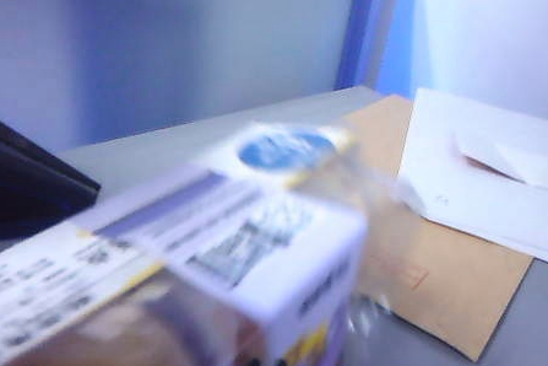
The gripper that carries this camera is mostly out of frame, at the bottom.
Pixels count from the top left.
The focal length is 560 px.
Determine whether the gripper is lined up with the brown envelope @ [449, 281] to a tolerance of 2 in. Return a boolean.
false

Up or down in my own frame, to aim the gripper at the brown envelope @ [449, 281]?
down

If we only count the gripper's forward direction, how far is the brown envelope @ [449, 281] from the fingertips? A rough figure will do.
0.11 m

